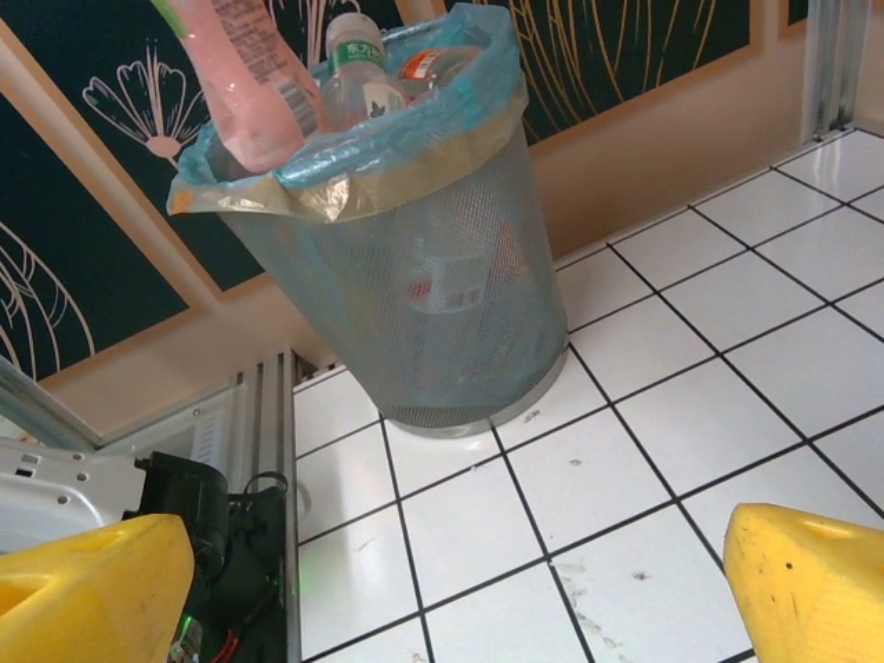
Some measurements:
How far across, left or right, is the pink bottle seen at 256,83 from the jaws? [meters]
Left by 0.106 meters

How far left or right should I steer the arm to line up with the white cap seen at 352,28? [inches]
Left by 2.2 inches

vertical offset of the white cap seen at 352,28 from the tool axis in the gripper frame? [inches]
Up by 3.7 inches

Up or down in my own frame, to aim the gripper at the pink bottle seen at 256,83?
Up

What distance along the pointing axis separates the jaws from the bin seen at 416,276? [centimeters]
Approximately 27.8 centimeters

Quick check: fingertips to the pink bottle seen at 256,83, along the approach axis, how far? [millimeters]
Approximately 264 millimeters

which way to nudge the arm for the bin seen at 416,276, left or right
Left

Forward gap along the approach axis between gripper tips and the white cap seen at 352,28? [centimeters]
Approximately 29.7 centimeters

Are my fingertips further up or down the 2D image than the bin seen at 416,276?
Down

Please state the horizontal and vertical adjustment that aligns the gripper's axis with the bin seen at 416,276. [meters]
Left by 0.020 meters; down by 0.055 meters

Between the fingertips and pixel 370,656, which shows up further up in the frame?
The fingertips

